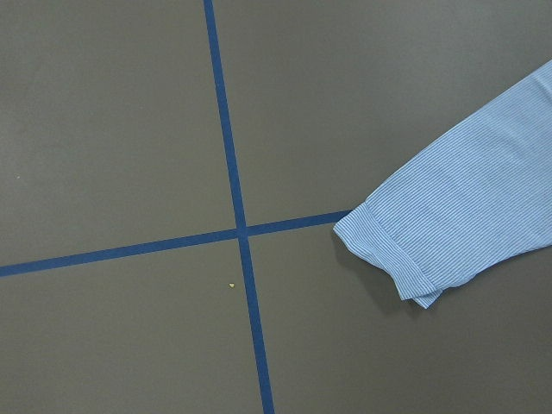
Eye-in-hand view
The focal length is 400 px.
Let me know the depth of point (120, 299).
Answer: about 0.388m
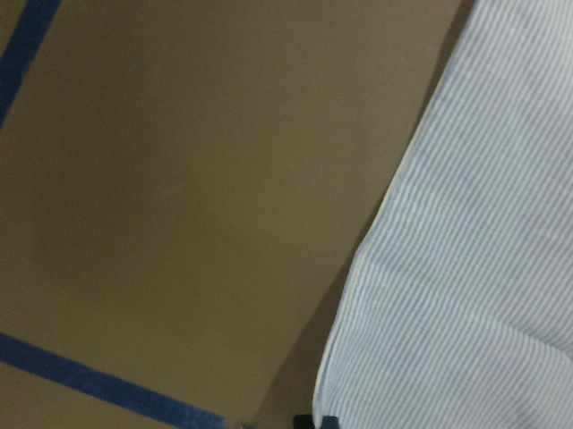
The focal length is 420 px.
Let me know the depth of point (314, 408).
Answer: about 0.179m
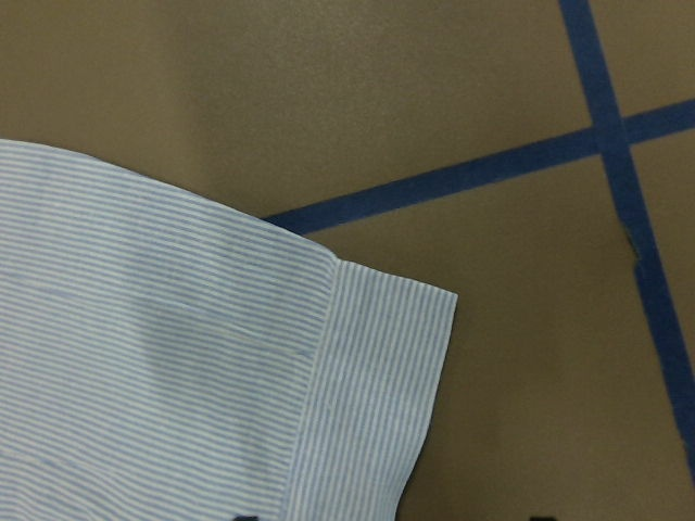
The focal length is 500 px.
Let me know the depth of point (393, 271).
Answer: about 0.184m
